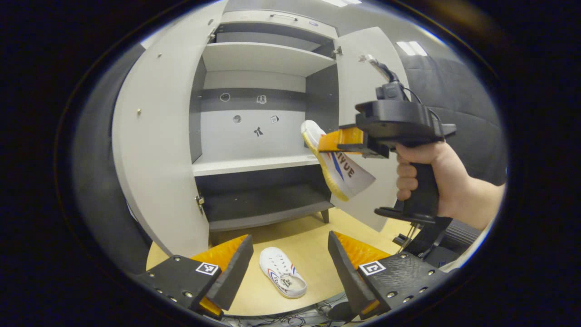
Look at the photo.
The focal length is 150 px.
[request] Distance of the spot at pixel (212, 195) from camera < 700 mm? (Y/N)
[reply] Y
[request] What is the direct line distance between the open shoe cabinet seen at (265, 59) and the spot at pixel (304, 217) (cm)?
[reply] 75.5 cm
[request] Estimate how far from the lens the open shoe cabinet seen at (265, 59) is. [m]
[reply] 0.409 m
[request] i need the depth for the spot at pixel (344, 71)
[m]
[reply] 0.388 m
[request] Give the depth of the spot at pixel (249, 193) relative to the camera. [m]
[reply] 0.580 m
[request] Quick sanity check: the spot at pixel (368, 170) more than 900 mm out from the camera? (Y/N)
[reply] N
